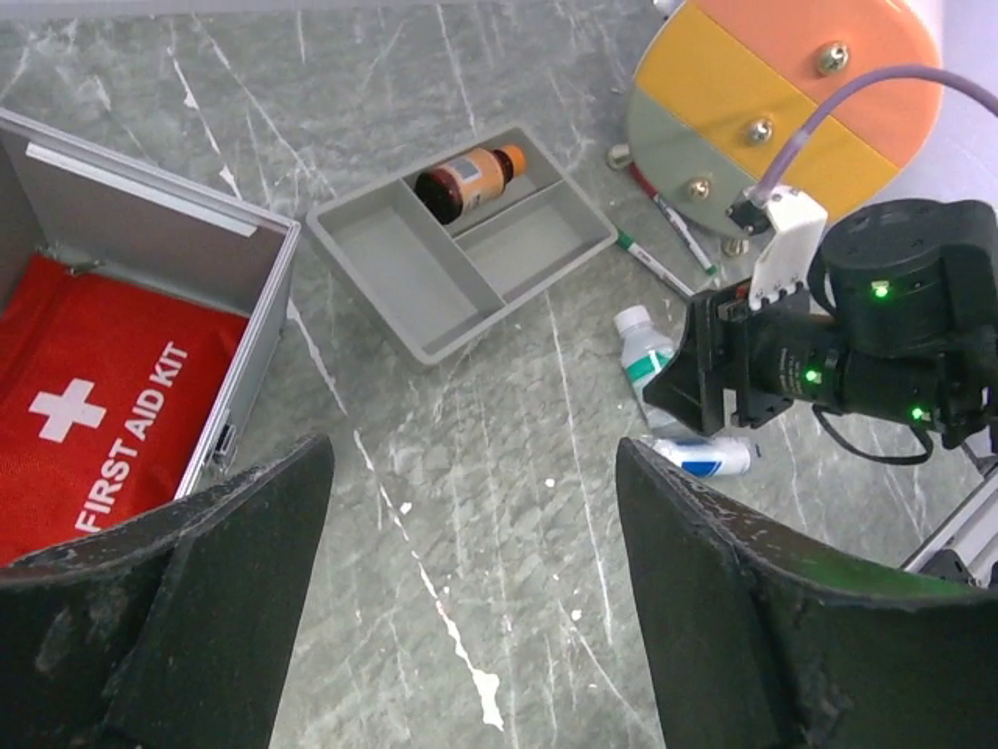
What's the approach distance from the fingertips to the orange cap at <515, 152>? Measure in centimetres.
roughly 41.2 cm
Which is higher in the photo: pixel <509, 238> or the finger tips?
pixel <509, 238>
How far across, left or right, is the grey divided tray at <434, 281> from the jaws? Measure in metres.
0.056 m left
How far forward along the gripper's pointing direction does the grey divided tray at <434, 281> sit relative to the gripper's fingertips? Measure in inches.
roughly 11.6 in
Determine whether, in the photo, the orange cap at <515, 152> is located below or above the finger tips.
above
